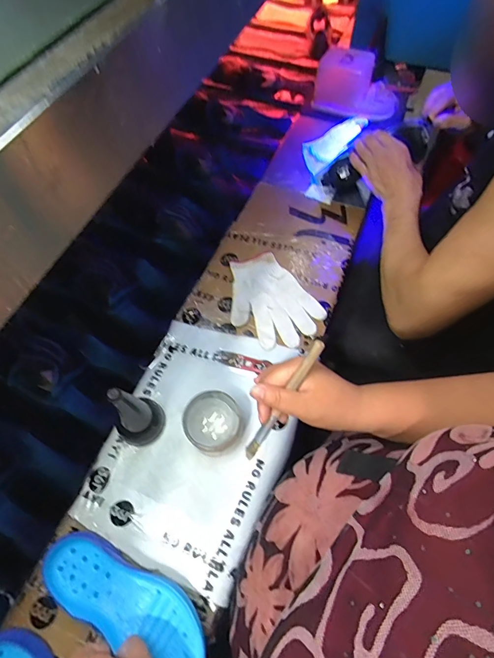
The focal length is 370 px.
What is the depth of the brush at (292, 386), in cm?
37.8
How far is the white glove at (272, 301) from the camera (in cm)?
66.0
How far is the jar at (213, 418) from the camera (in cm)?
53.3
